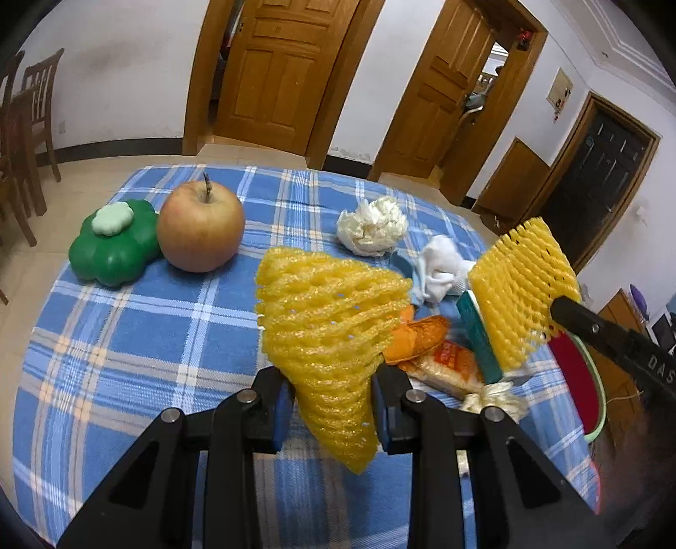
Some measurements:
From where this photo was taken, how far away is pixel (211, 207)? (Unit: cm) about 15.6cm
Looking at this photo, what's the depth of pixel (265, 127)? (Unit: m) about 1.679m
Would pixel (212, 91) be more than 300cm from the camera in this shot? no
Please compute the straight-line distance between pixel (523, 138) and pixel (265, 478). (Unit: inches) about 106.2in
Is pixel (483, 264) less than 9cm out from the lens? no
